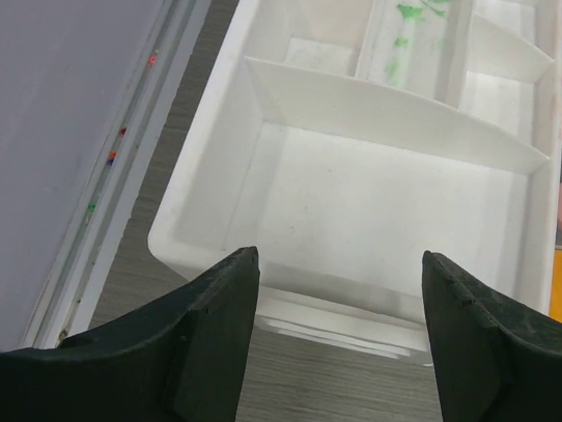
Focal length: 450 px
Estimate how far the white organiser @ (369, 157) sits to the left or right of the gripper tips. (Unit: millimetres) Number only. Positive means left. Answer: -15
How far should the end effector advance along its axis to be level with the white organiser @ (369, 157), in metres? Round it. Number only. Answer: 0.10
